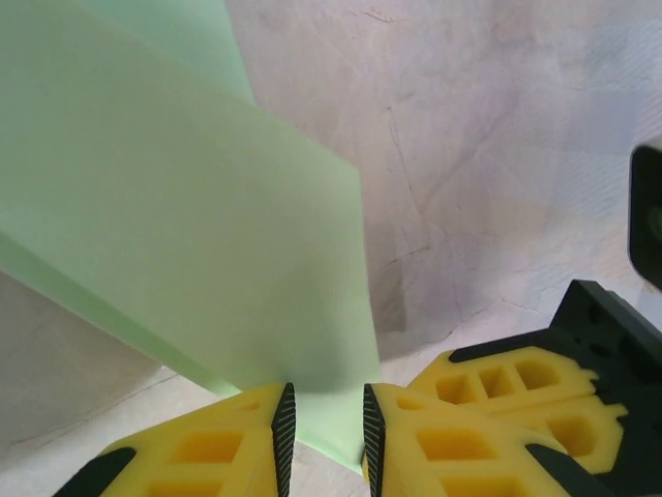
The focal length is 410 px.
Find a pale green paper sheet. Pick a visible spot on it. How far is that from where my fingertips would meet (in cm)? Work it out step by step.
Where the fingertips would meet: pixel (328, 403), depth ~ 9.3 cm
Pale green paper sheet: pixel (167, 211), depth ~ 8.5 cm
Ahead = object depth - fingertip depth = 8.5 - 9.3 = -0.8 cm
Right of the fingertips ~ -3.4 cm
Down from the fingertips ~ -4.3 cm
Total distance = sqrt(ahead**2 + right**2 + down**2) = sqrt((-0.8)**2 + (-3.4)**2 + (-4.3)**2) = 5.5 cm
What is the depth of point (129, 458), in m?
0.060
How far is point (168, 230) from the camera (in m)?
0.086
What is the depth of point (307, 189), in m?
0.111
